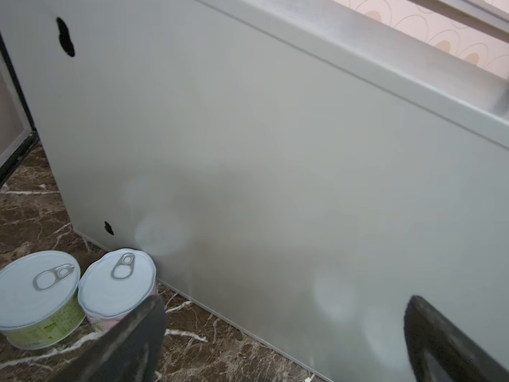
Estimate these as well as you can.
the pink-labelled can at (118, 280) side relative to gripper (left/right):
left
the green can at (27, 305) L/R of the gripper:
left
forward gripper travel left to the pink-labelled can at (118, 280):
14 cm
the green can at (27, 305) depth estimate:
24 cm
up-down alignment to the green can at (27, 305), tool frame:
down 13 cm
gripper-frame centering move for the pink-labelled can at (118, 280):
left 19 cm, then down 14 cm
